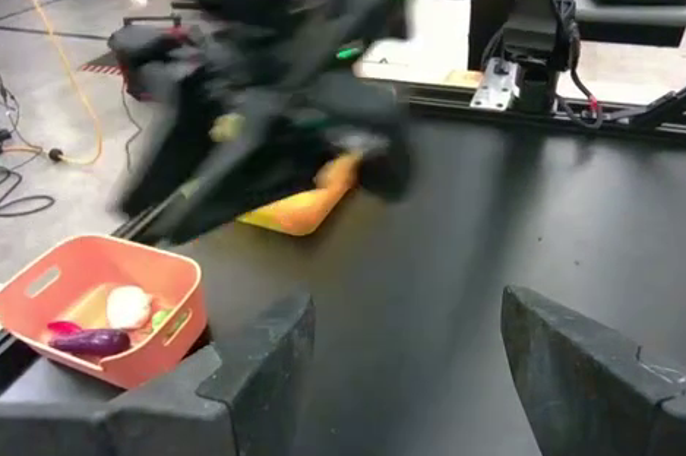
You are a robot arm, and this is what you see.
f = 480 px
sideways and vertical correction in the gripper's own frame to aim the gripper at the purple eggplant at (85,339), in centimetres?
left by 22.7 / down by 15.3
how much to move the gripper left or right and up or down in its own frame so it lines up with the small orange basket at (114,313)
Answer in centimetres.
left by 22.6 / down by 15.5
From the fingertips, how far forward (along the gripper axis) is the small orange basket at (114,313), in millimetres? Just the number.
253
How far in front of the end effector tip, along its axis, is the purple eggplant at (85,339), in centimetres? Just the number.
21.2
